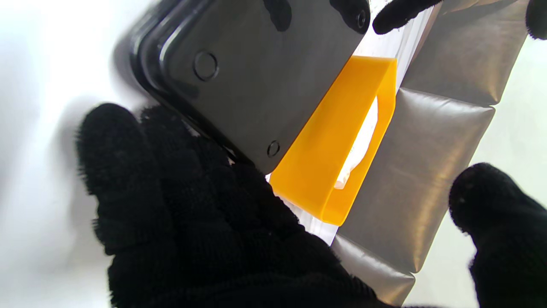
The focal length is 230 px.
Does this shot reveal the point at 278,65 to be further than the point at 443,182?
No

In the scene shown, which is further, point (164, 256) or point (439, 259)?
point (439, 259)

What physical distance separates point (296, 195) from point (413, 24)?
489 millimetres

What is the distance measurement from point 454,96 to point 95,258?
0.661m

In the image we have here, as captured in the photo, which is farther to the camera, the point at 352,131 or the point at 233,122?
the point at 352,131

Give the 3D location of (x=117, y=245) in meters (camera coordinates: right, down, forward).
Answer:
(-0.048, 0.028, 0.071)

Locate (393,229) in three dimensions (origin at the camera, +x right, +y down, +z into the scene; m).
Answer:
(0.264, 0.161, 0.505)

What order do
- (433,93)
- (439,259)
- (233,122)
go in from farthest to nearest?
(433,93) → (439,259) → (233,122)

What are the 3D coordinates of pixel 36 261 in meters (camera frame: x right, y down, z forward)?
(-0.101, 0.046, 0.098)

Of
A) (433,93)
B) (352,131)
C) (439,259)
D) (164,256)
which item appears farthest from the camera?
(433,93)

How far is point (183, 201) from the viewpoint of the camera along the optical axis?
8.6 cm

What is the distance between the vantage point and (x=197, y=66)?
0.101 metres

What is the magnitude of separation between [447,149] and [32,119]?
617 millimetres

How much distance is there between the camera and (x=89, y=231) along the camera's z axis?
0.111 meters

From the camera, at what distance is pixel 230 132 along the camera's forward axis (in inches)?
4.99

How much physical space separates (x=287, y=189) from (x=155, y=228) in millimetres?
149

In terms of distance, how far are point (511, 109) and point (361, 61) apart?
461mm

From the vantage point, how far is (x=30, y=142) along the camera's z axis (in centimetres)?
8.4

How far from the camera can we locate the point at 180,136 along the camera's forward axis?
102mm

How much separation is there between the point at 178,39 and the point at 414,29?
57.3cm

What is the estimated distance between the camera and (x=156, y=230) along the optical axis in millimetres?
75

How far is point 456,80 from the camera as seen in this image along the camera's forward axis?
0.522 m

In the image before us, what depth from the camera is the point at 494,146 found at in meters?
0.458
